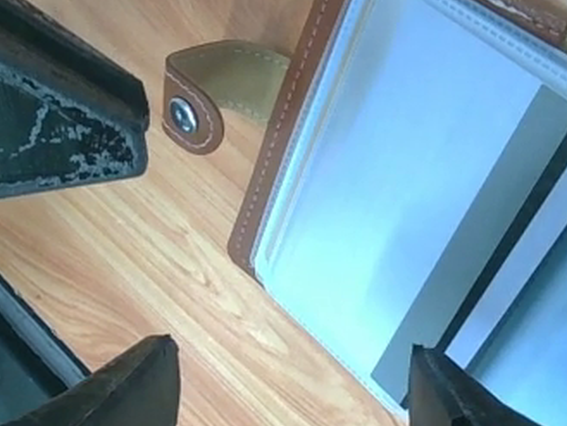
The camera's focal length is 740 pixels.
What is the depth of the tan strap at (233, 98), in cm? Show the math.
Physical span ≈ 2.9 cm
Endpoints: (164, 98), (274, 98)
Span in the image = 274 - 164 = 110 px
Distance = focal length · physical span / span in the image = 740 · 2.9 / 110 = 19.5 cm
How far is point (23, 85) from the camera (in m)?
0.123
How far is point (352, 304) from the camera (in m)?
0.187
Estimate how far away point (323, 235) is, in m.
0.187
